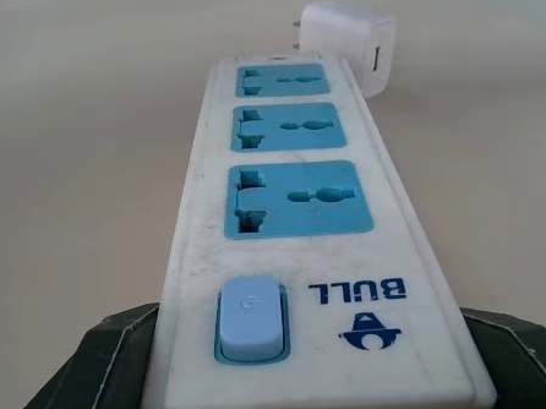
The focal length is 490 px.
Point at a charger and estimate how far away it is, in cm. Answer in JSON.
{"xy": [347, 36], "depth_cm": 21.7}
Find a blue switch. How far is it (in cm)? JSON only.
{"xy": [250, 320], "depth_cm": 7.8}
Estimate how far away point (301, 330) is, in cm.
8.0
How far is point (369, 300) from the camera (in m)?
0.084
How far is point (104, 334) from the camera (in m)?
0.076
